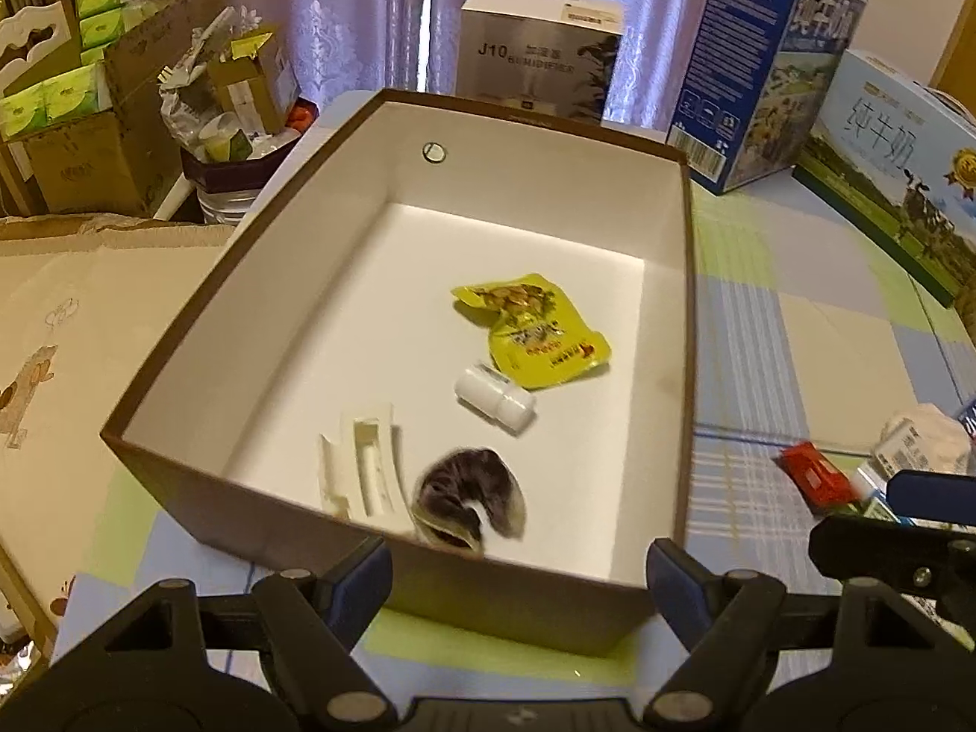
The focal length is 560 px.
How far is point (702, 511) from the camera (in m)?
0.338
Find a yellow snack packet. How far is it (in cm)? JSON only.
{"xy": [536, 332], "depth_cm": 38.2}
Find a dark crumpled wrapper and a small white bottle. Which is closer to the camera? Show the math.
Dark crumpled wrapper: at (468, 488), depth ≈ 29.6 cm
Small white bottle: at (495, 399), depth ≈ 33.9 cm
Comparison: 29.6 < 33.9
Closer: dark crumpled wrapper
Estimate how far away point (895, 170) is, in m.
0.499
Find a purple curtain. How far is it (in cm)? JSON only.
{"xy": [380, 7], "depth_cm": 115.9}
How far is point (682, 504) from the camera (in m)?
0.209
